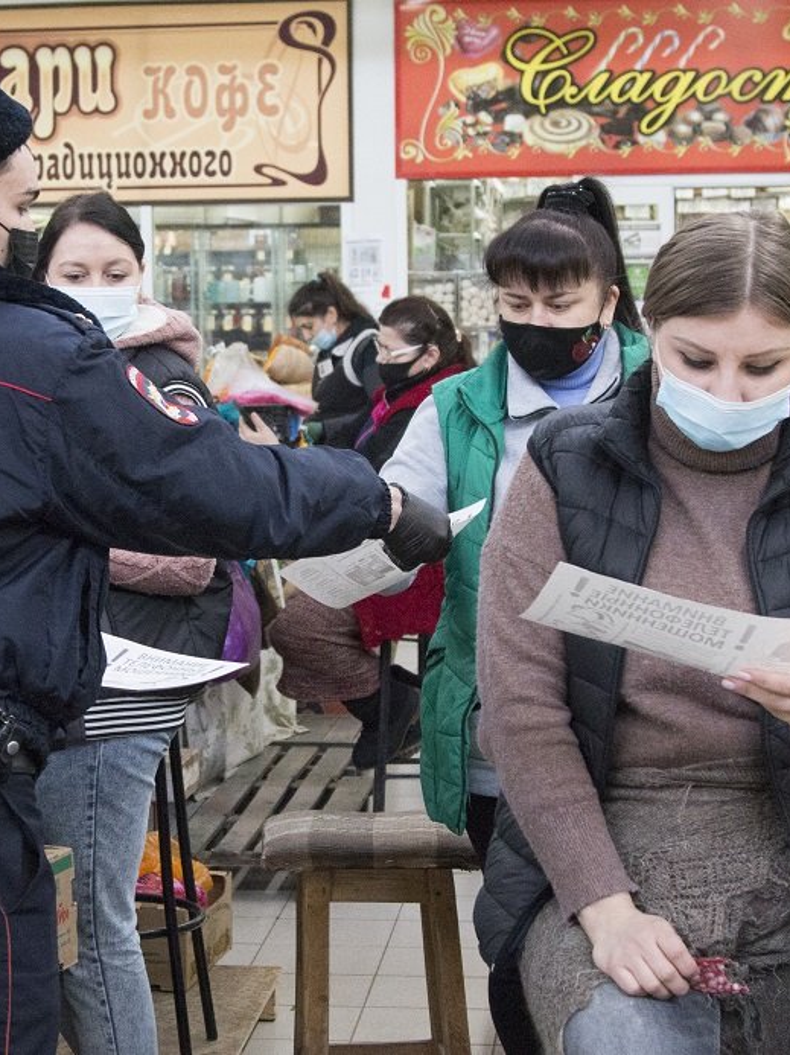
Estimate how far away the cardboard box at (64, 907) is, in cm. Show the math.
Endpoints: (58, 846), (72, 966)
Physical size: about 21.2 cm
Size in pixels = sqrt((72 - 58)^2 + (966 - 846)^2) = 121 px
Focal length: about 1630 px
Depth = focal length * physical size / size in pixels = 1630 * 21.2 / 121 = 285.6 cm
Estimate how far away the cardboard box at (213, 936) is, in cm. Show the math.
Endpoints: (232, 875), (152, 989)
Physical size: about 36.1 cm
Size in pixels = sqrt((232 - 152)^2 + (989 - 875)^2) = 139 px
Depth = focal length * physical size / size in pixels = 1630 * 36.1 / 139 = 423.3 cm
